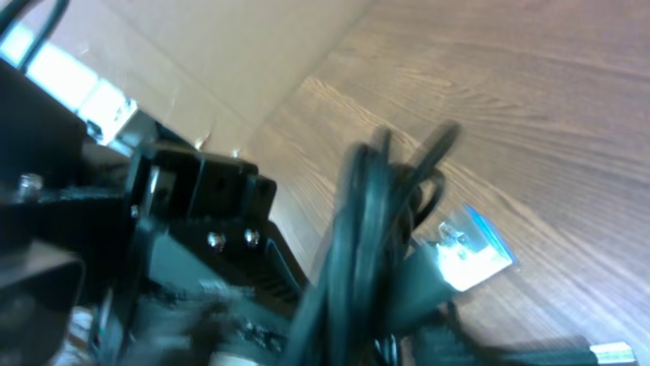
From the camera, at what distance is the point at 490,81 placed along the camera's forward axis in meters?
0.540

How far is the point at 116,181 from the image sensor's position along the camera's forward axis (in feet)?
0.548

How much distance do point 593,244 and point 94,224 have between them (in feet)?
1.427

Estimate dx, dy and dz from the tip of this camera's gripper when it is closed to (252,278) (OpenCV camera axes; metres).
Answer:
(-0.027, 0.002, 0.032)

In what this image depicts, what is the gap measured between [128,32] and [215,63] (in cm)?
20.5

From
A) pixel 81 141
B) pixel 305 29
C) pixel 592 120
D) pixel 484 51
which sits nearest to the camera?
pixel 81 141

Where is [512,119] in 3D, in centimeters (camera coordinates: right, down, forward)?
(27.8, -9.0, 47.8)

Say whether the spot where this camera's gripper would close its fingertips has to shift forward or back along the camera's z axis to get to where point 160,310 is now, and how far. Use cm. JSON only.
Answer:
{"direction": "forward", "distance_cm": 2.9}

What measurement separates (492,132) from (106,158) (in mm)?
486

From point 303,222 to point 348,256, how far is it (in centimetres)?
56.9

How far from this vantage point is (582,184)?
37.8cm

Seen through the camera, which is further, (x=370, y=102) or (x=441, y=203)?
(x=370, y=102)

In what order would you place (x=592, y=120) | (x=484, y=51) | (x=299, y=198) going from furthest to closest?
(x=299, y=198) → (x=484, y=51) → (x=592, y=120)

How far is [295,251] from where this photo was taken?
617mm

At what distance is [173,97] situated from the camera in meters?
0.868

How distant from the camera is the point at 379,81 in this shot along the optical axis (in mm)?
733

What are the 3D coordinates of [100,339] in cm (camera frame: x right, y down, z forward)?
(-9.4, 6.7, 13.9)

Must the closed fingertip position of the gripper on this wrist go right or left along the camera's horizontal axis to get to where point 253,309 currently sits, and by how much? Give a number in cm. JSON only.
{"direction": "left", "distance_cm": 2.3}

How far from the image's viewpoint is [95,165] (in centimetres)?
17.9

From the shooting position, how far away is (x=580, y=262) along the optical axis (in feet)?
1.122

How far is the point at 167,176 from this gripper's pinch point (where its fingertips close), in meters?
0.084

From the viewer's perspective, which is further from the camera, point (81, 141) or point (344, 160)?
point (344, 160)

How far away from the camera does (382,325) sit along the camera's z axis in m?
0.083

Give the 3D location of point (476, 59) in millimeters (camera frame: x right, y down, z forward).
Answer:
(276, -217, 584)

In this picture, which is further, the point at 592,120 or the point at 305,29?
the point at 305,29

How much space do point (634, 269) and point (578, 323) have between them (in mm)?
73

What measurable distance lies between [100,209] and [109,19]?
32.52 inches
